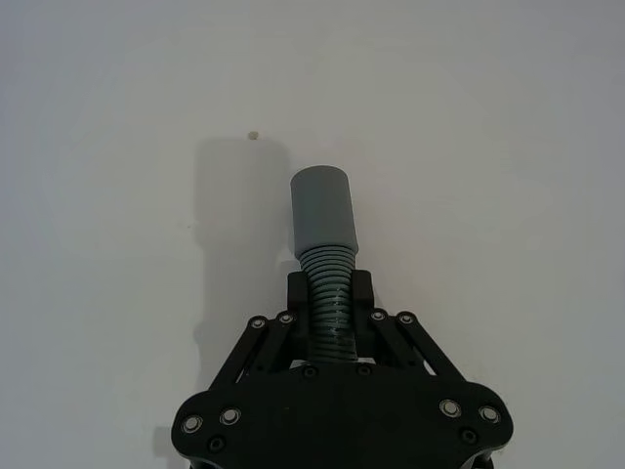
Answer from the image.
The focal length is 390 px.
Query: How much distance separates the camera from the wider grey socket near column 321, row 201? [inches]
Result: Estimated at 6.7 inches.
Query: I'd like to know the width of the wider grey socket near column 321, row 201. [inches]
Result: Maybe 1.1 inches.
